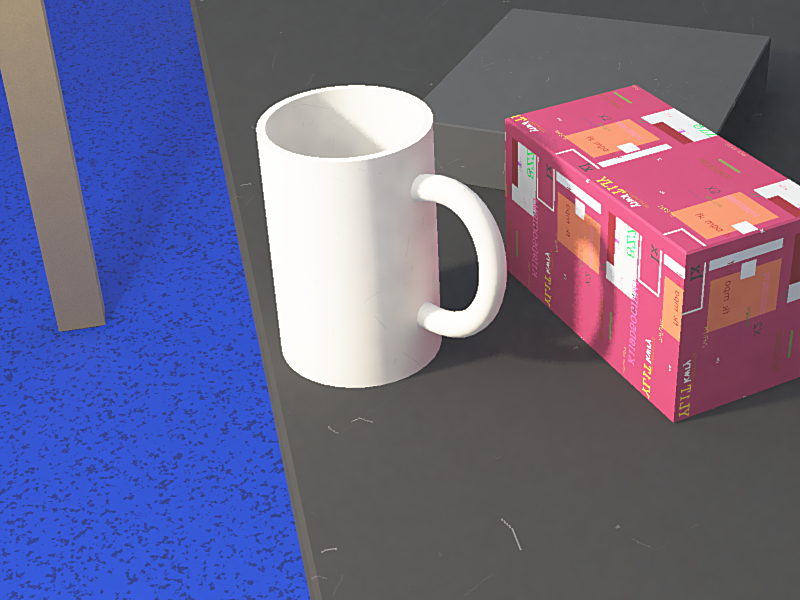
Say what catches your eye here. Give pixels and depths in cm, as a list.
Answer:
- mug (365,235): 49.8 cm

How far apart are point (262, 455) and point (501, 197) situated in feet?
3.80

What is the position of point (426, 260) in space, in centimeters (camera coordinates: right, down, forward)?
(1.0, -1.5, 52.2)

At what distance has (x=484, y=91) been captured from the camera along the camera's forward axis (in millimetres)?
687

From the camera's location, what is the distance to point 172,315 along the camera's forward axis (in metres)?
2.06

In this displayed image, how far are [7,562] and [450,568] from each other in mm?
1287

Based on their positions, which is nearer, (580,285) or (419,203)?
(419,203)

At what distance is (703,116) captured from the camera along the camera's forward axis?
25.60 inches

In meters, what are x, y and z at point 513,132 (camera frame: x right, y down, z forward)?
(0.047, -0.069, 0.559)

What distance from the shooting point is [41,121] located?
1.85 metres

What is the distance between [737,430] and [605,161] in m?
0.11

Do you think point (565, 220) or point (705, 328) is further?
point (565, 220)

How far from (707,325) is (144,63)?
8.330 feet

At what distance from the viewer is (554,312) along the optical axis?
22.44 inches

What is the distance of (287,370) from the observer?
0.55 metres

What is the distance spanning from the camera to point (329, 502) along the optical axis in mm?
478

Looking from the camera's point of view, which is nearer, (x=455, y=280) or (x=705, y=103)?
(x=455, y=280)

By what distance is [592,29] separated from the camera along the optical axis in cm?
74.8
